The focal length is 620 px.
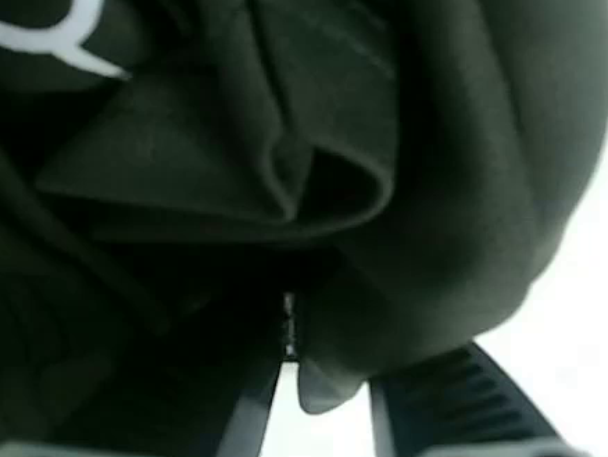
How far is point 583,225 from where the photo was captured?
0.360 feet

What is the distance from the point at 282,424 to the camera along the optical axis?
0.424 ft

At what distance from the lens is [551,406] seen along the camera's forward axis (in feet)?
0.41

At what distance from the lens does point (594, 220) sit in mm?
109

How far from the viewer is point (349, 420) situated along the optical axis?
0.420 ft

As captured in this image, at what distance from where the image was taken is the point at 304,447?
0.13 m
